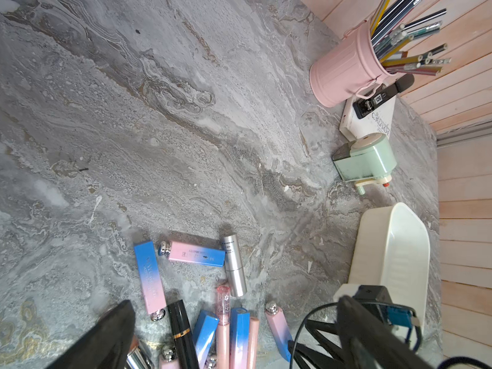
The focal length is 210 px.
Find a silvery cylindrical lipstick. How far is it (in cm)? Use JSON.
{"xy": [233, 264], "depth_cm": 26.4}
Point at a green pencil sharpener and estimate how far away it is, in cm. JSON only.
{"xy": [365, 162], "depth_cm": 35.5}
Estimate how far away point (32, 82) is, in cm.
20.2
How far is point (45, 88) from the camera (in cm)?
20.7
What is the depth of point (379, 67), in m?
0.315
